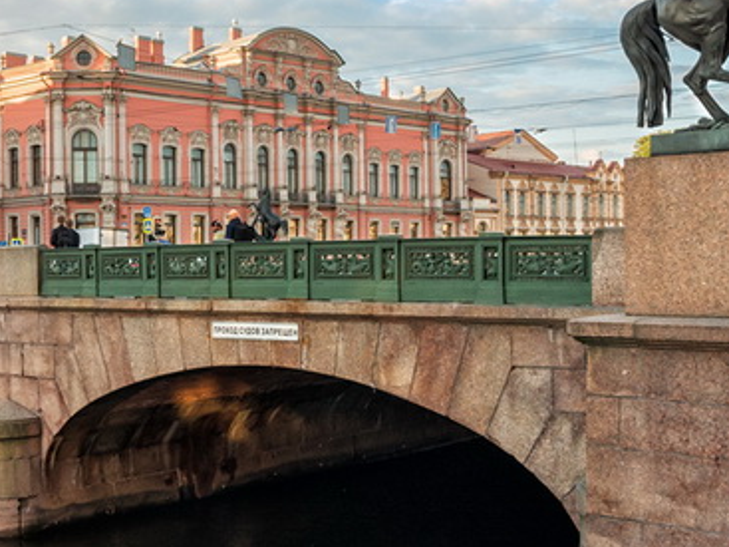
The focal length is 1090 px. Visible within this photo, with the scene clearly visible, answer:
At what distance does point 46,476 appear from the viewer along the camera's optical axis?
1646 cm

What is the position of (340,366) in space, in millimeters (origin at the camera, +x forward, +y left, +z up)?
(12346, 277, -1041)

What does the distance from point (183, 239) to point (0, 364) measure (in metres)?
29.7

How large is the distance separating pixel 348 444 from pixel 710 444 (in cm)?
1457

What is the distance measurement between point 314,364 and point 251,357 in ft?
3.52

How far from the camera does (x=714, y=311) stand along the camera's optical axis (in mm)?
8658

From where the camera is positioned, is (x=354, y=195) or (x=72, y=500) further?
(x=354, y=195)

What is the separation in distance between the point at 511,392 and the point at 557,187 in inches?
2413

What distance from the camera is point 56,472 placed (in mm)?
16666

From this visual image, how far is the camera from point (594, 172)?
75.3 meters

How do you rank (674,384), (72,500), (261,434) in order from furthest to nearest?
(261,434) → (72,500) → (674,384)

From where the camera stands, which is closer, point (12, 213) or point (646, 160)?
point (646, 160)

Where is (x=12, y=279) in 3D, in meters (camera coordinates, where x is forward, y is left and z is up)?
(16.46, 5.37, -0.09)

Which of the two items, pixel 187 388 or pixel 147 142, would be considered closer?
pixel 187 388

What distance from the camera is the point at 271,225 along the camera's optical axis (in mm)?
14913

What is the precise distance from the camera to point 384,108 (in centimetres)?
5734

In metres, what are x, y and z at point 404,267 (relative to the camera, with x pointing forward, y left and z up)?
(11.59, -0.41, 0.07)

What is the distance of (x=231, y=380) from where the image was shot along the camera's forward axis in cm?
1779

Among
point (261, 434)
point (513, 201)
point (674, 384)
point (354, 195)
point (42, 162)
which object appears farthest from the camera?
point (513, 201)

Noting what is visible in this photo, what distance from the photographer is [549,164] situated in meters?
74.7

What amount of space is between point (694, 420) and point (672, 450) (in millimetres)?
295

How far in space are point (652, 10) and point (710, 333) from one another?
3.13 metres

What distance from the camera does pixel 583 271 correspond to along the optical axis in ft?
33.5
